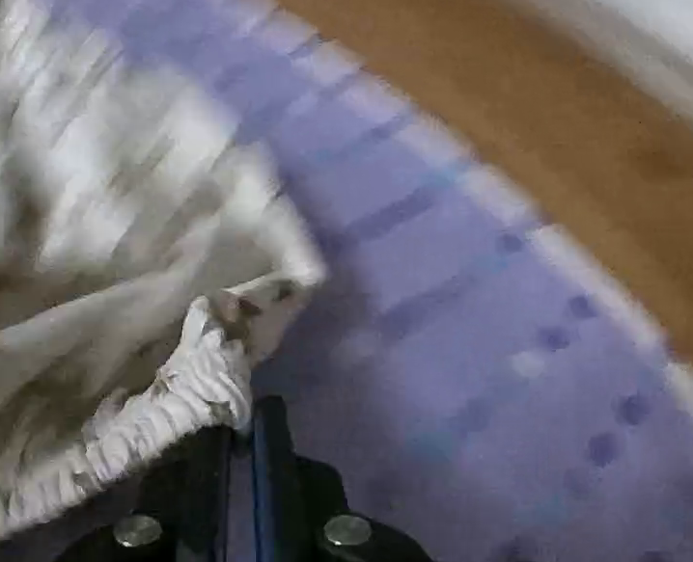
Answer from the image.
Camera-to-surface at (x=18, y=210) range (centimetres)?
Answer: about 19.0 cm
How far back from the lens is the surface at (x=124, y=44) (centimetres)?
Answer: about 29.6 cm
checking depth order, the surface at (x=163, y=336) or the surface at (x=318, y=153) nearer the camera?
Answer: the surface at (x=163, y=336)
